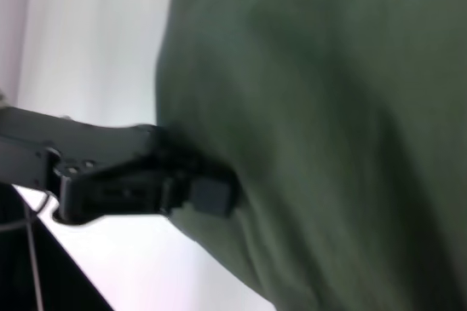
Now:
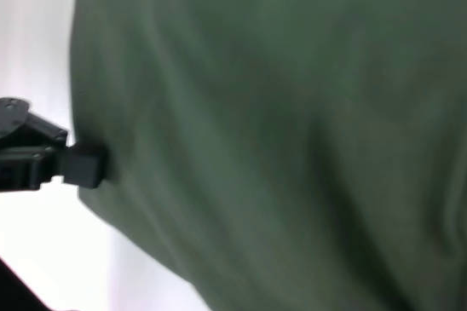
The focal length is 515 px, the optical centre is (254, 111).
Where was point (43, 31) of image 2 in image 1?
[140, 58]
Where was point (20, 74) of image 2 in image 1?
[118, 98]
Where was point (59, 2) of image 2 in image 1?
[156, 30]
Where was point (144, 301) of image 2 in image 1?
out of view
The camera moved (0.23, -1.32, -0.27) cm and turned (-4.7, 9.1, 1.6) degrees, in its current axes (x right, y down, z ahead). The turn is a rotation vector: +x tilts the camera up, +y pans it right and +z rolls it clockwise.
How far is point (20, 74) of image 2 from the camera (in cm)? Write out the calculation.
Match in image 1: (118, 98)
Lens distortion: small
With the camera's turn undone = (118, 98) rotated by (4.7, -9.1, -1.6) degrees = (24, 59)
Parallax in y = 59 − 74 = -15 px
Pixels from centre = 59 − 111 = -52 px
Depth = (focal length × move down − pixels from centre × move ahead) ÷ parallax = (515 × (-1.32) − (-52) × (-0.27)) ÷ (-15) = (-679.8 − 14.04) ÷ (-15) = -693.84 ÷ (-15) = 46.3 cm
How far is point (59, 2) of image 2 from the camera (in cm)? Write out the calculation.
Match in image 1: (156, 30)
Lens distortion: small
With the camera's turn undone = (156, 30) rotated by (4.7, -9.1, -1.6) degrees = (62, -15)
Parallax in y = -15 − 2 = -17 px
Pixels from centre = -15 − 111 = -126 px
Depth = (focal length × move down − pixels from centre × move ahead) ÷ parallax = (515 × (-1.32) − (-126) × (-0.27)) ÷ (-17) = (-679.8 − 34.02) ÷ (-17) = -713.82 ÷ (-17) = 42.0 cm
